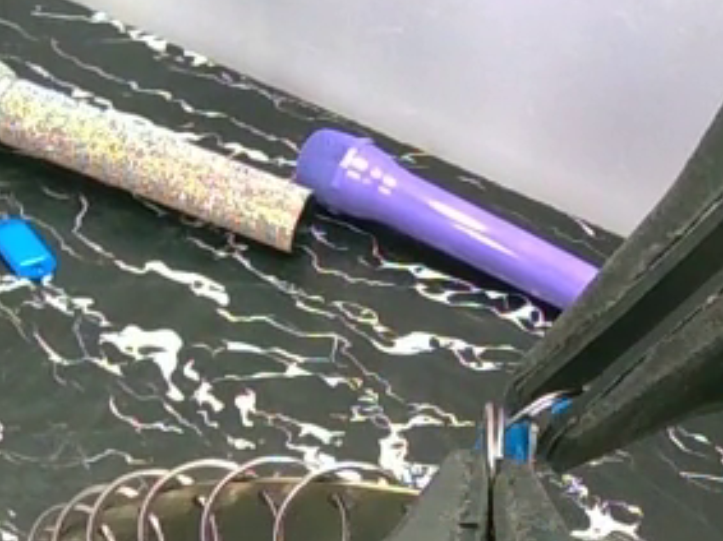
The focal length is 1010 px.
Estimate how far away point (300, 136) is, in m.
0.679
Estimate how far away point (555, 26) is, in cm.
63.3
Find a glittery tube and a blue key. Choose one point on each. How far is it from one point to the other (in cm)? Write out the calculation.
Glittery tube: at (103, 146), depth ~ 57.1 cm
Blue key: at (24, 251), depth ~ 53.6 cm
Difference in the image plane ~ 7.0 cm
Depth difference = 57.1 - 53.6 = 3.5 cm
Total distance = sqrt(difference in the image plane**2 + depth difference**2) = sqrt(7.0**2 + 3.5**2) = 7.8 cm
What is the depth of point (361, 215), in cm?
61.0
